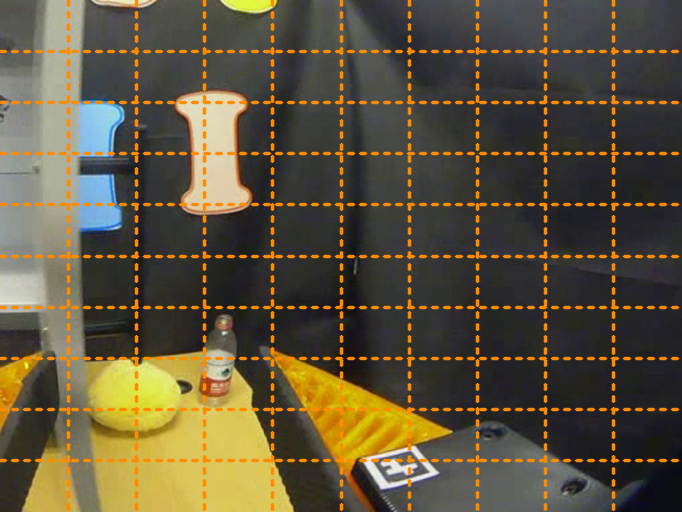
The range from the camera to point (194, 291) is 0.98 metres.
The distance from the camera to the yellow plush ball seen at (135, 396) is 0.64 metres.
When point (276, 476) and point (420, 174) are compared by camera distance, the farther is point (420, 174).
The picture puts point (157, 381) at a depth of 0.69 metres.
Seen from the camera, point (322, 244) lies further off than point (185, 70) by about 0.27 metres.
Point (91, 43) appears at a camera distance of 0.67 metres.
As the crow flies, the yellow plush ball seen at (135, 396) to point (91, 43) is 0.79 metres.
